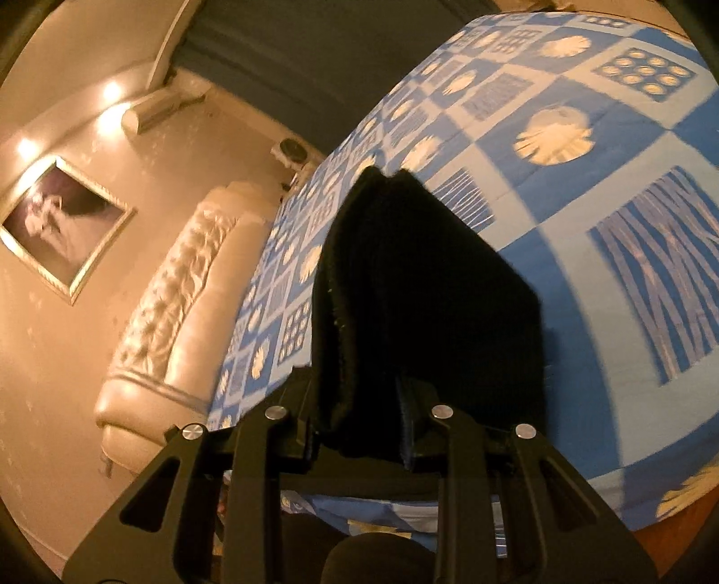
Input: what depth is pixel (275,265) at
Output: Approximately 1.23 metres
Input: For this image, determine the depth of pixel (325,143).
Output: Approximately 2.80 metres
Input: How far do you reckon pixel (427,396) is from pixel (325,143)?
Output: Approximately 3.23 metres
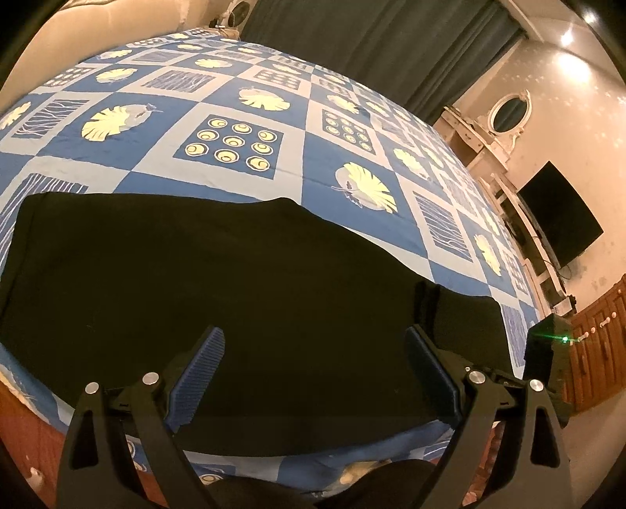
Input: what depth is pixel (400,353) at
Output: Approximately 0.23 metres
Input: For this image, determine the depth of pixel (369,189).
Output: Approximately 0.40 metres
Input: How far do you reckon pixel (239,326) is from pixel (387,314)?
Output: Approximately 0.15 metres
